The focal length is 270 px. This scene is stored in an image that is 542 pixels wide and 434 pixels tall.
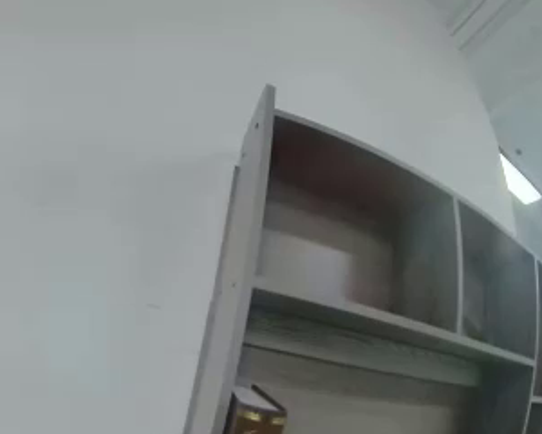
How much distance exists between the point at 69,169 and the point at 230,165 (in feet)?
0.87

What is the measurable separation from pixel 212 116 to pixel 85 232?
302 millimetres

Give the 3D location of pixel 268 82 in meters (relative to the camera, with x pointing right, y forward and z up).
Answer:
(0.006, 0.590, 0.277)

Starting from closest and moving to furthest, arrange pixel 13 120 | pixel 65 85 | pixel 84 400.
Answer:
1. pixel 84 400
2. pixel 13 120
3. pixel 65 85

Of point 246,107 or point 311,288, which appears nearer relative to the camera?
point 311,288

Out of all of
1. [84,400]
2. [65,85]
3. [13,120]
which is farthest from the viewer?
[65,85]

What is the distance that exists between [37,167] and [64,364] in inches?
13.03

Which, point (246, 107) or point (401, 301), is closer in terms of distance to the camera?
point (401, 301)

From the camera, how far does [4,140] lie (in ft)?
1.16

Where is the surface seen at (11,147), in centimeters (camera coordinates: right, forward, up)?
(-42.4, 35.3, 16.2)

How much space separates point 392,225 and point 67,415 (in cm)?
64.1

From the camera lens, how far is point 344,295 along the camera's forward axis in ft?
1.49

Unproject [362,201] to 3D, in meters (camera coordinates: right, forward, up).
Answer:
(0.155, 0.505, 0.029)

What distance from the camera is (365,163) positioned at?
0.42 meters

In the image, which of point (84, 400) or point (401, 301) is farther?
point (401, 301)

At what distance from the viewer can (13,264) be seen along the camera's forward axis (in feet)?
0.93

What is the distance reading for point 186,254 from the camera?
1.279 feet

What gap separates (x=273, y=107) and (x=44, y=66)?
19.20 inches

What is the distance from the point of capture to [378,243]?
523 millimetres

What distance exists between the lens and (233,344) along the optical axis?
0.23m

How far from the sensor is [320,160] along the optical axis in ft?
1.38

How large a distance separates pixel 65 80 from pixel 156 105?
19.7cm

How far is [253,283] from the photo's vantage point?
26.1 cm
